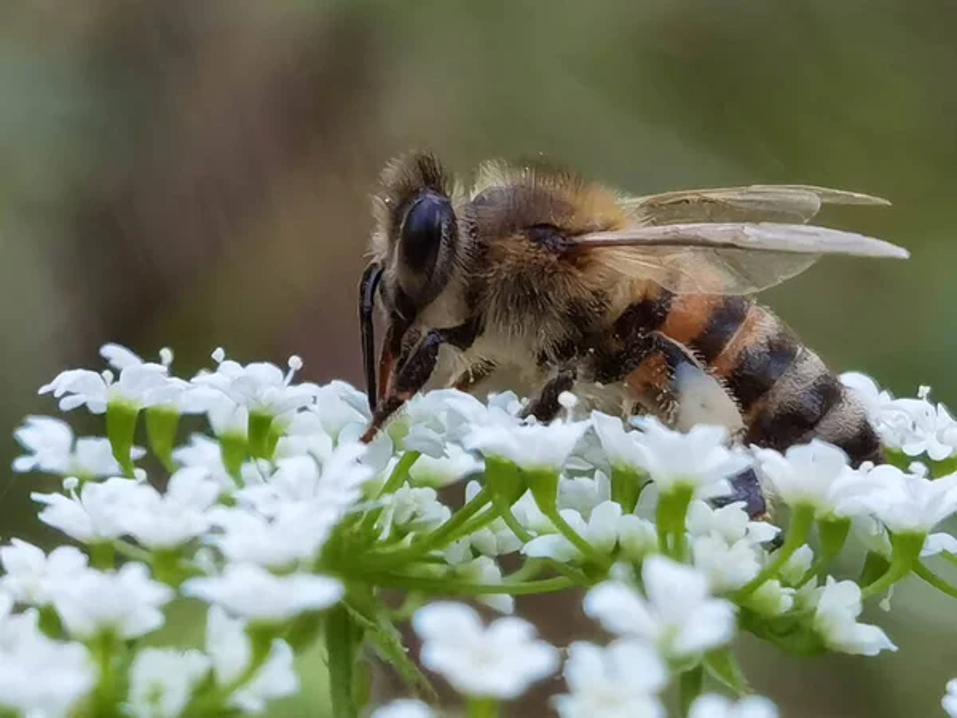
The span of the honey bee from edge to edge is 0.5 centimeters.
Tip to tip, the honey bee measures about 1.2 centimeters.
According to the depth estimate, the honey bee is 4.7 centimeters from the camera.
